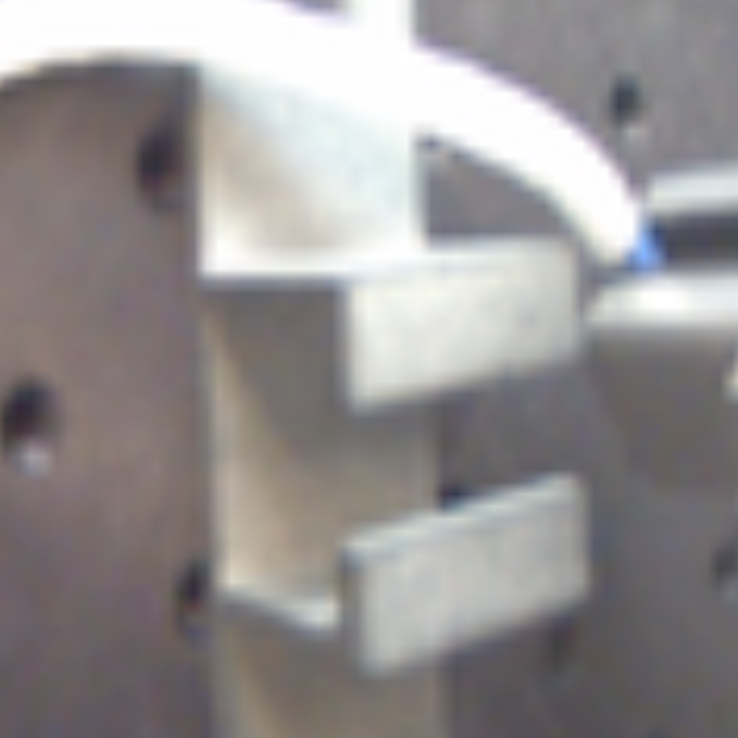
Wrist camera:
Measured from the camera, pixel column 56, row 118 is 0.12 m away.
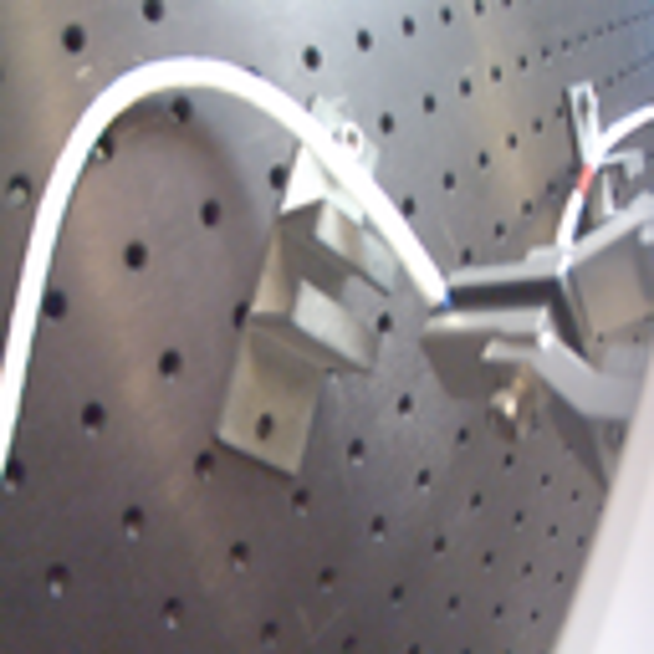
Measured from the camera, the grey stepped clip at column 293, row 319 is 0.13 m away.
